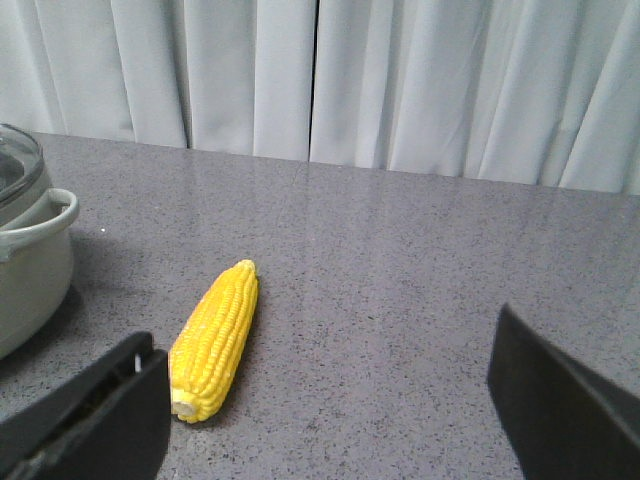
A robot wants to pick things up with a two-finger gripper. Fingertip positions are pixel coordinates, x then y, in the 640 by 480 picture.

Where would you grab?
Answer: [[170, 331], [272, 337]]

